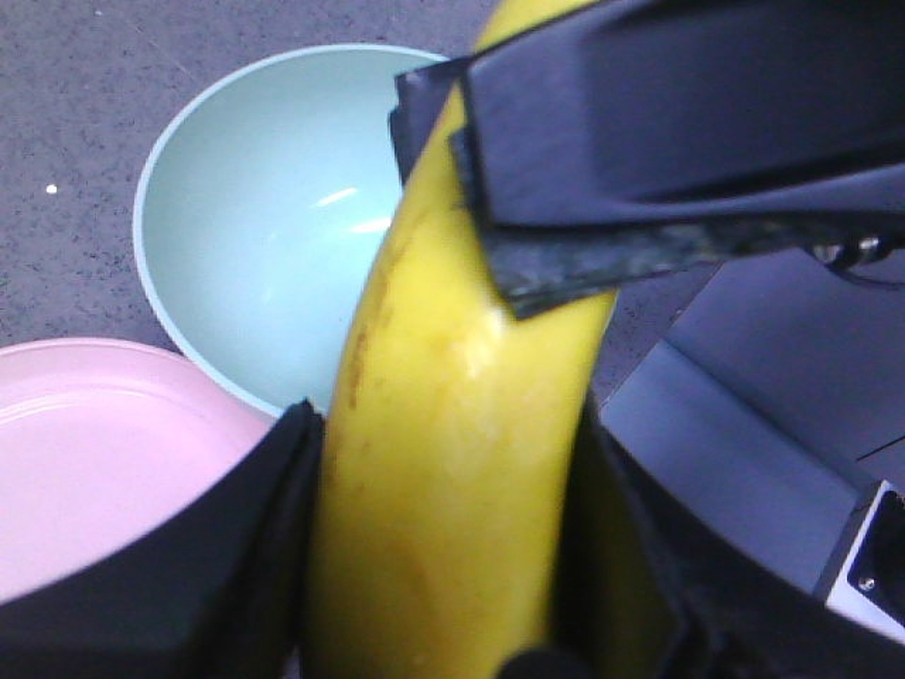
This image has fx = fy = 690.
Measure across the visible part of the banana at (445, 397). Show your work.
Actual size ≈ 3.6 cm
Opposite edges: (338, 376), (576, 423)
Apparent size = √((576 − 338)² + (423 − 376)²) = 243 px
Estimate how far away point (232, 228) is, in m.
0.33
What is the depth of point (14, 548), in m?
0.28
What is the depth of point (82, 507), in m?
0.29
